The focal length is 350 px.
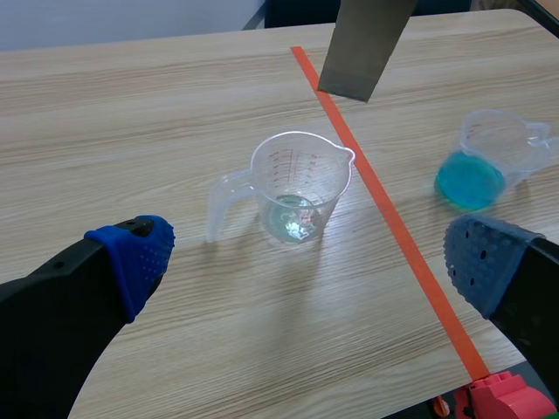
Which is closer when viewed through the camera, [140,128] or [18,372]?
[18,372]

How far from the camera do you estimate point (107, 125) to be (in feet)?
1.46

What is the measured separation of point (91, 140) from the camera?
16.82 inches

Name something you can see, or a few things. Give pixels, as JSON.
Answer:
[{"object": "grey metal strip", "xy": [363, 44]}, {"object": "clear plastic beaker", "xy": [302, 188]}]

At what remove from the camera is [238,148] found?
0.44m

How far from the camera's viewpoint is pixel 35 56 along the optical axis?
50.3cm

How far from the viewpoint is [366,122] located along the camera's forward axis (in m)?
0.49

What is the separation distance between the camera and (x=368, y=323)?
1.100 feet

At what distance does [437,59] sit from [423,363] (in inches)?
20.06

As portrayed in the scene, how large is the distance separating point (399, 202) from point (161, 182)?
0.940 ft

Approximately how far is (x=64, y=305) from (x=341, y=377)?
285mm

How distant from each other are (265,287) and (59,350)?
0.28 meters

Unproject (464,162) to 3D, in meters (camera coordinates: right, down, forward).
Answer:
(0.202, -0.060, 0.379)

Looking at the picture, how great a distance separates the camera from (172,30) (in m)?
1.08

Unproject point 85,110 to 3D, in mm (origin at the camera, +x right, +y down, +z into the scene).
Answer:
(-264, -142, 455)

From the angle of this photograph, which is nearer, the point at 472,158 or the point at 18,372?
the point at 18,372

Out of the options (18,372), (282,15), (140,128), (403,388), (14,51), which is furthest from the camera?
(282,15)

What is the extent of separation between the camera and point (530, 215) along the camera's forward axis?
0.42m
